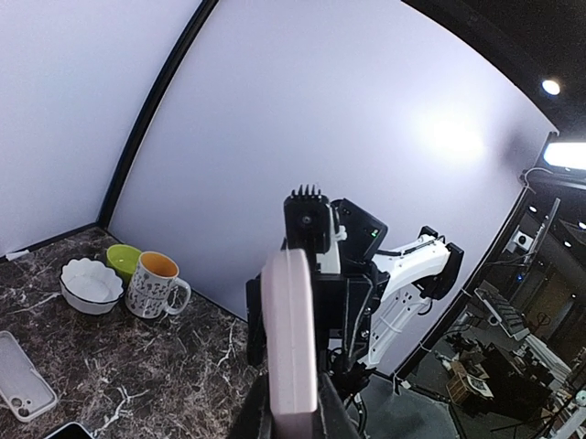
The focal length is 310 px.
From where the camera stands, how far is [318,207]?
234 millimetres

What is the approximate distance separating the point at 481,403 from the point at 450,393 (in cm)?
36.7

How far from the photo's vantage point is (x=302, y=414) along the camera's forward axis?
0.07 m

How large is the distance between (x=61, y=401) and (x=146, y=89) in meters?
0.73

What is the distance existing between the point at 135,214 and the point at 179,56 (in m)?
0.47

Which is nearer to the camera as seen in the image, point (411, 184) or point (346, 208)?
point (346, 208)

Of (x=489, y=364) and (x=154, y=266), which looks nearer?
(x=154, y=266)

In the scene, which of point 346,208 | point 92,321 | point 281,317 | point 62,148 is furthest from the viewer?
point 62,148

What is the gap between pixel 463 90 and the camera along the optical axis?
669mm

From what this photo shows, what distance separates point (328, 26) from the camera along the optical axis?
682 mm

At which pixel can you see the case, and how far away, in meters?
(291, 340), 0.075 meters

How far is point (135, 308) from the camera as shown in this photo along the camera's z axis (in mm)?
576

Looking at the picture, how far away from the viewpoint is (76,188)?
0.66m

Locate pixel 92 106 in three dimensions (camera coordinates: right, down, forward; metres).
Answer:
(-0.423, -0.251, 0.570)

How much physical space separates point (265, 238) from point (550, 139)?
31.08 inches

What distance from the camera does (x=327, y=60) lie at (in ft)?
2.30

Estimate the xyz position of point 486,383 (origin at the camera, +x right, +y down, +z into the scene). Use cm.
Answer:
(221.5, 179.5, 264.5)

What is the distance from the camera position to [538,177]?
627mm
